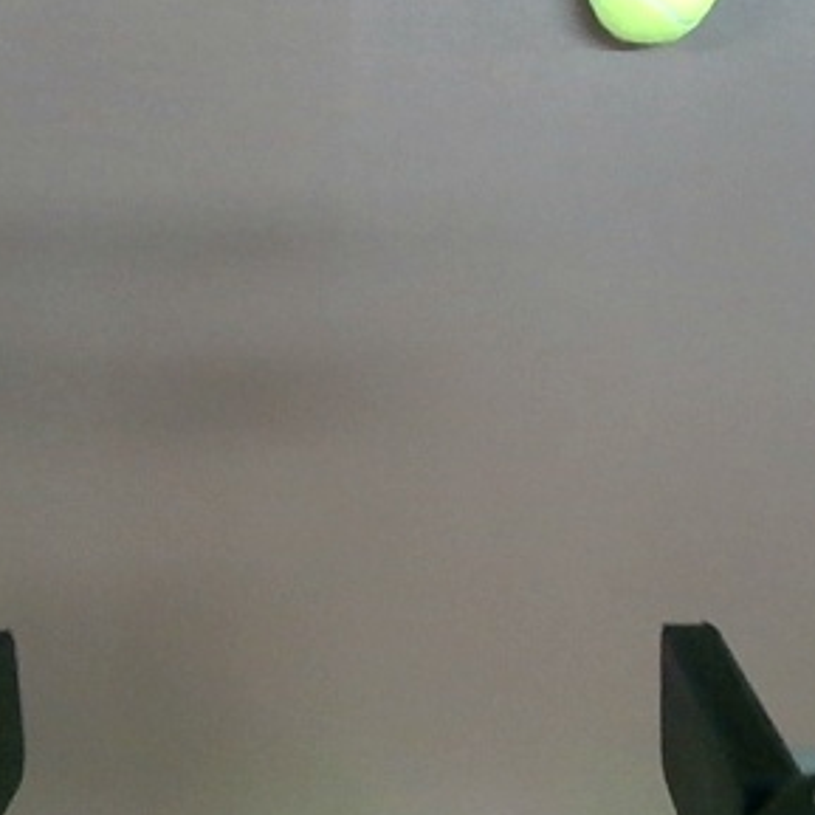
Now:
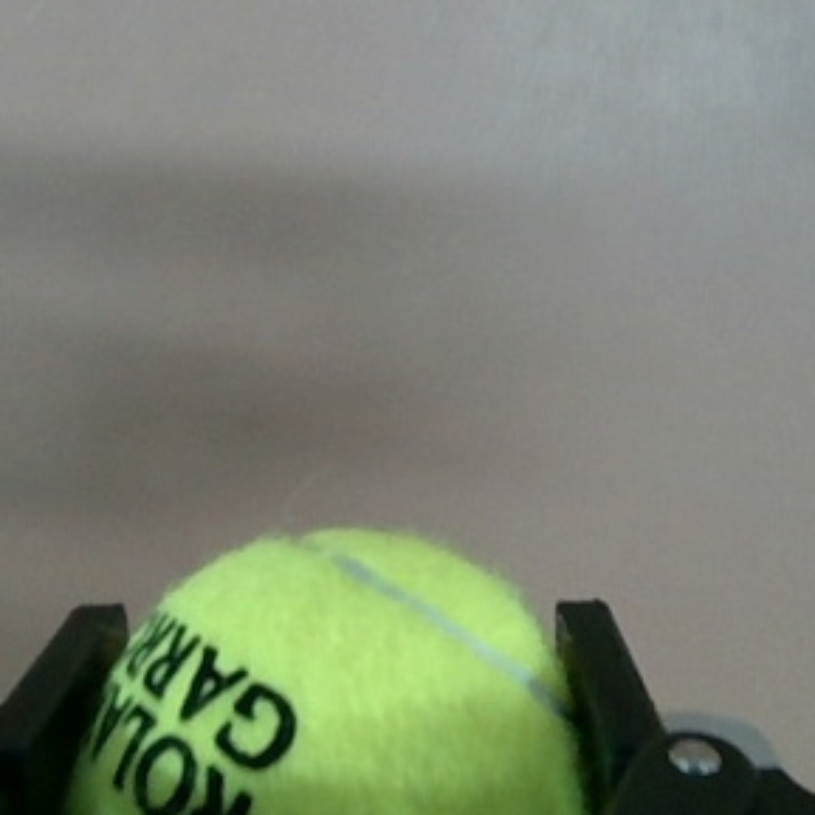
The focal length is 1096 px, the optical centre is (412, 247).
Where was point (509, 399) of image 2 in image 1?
[628, 123]
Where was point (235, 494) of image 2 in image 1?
[453, 209]
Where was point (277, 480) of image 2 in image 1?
[480, 196]
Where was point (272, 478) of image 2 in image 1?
[476, 194]
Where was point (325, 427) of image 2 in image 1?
[509, 156]
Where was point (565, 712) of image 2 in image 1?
on the gripper
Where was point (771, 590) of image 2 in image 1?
[811, 233]
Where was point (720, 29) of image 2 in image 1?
out of view
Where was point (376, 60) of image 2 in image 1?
out of view
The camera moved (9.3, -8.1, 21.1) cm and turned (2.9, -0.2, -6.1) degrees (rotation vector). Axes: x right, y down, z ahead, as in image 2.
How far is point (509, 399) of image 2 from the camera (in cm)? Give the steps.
Match in image 1: (628, 123)
Lens distortion: small
Without the rotation = (628, 123) rotated by (-2.9, 0.2, 6.1) degrees = (640, 202)
Shift in y = 202 - 399 = -197 px
Pixels from centre = 202 - 247 = -45 px
Depth = (focal length × move down - pixels from centre × move ahead) / shift = (1096 × (-8.1) - (-45) × 21.1) / (-197) = (-8877.6 - (-949.5)) / (-197) = -7928.1 / (-197) = 40.2 cm
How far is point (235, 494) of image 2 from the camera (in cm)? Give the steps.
Match in image 1: (453, 209)
Lens distortion: small
Without the rotation = (453, 209) rotated by (-2.9, 0.2, 6.1) degrees = (458, 269)
Shift in y = 269 - 494 = -225 px
Pixels from centre = 269 - 247 = 22 px
Depth = (focal length × move down - pixels from centre × move ahead) / shift = (1096 × (-8.1) - 22 × 21.1) / (-225) = (-8877.6 - 464.2) / (-225) = -9341.8 / (-225) = 41.5 cm
